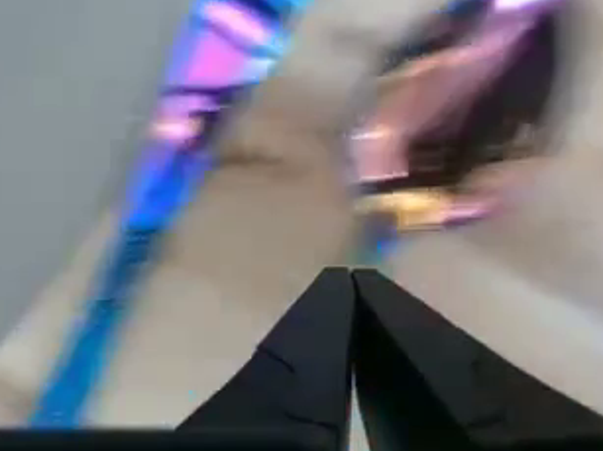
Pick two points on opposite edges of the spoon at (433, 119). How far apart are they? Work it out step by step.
Physical size: about 5.2 cm
Edges: (356, 119), (560, 119)
Apparent size = 560 - 356 = 204 px
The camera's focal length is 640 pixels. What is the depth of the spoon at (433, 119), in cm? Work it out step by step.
Depth = focal length * physical size / apparent size = 640 * 5.2 / 204 = 16.3 cm
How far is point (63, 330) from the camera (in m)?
0.161
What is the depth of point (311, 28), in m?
0.157
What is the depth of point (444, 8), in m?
0.157
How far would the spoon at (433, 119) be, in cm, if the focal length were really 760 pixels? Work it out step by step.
Depth = focal length * physical size / apparent size = 760 * 5.2 / 204 = 19.4 cm
